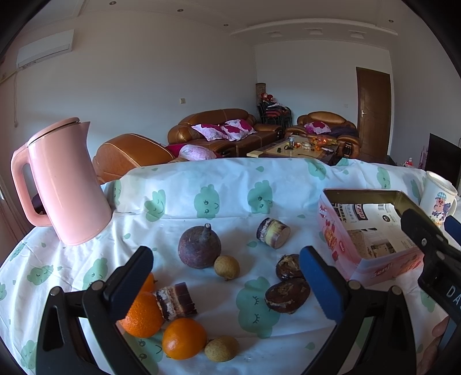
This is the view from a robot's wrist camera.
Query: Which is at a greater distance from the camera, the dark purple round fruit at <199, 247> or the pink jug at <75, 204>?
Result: The pink jug is more distant.
